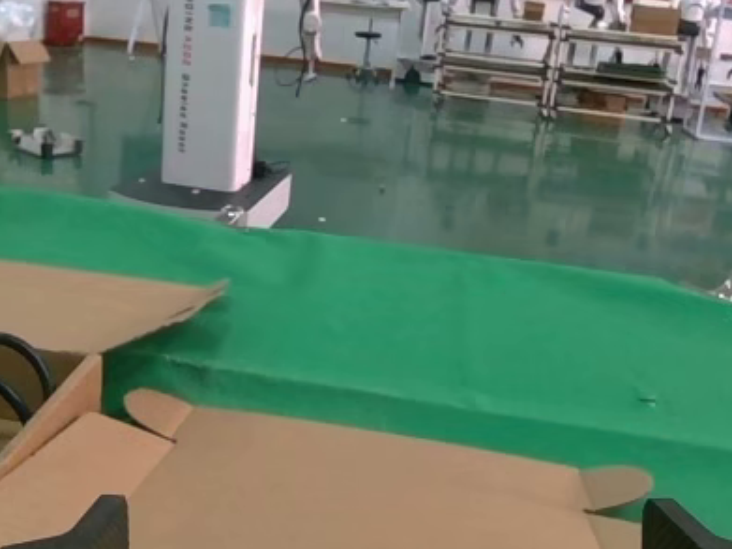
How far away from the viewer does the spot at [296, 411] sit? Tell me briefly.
That's 1.6 ft.
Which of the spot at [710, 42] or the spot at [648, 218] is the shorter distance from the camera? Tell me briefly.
It's the spot at [648, 218].
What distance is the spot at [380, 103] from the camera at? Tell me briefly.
19.0 ft or so.
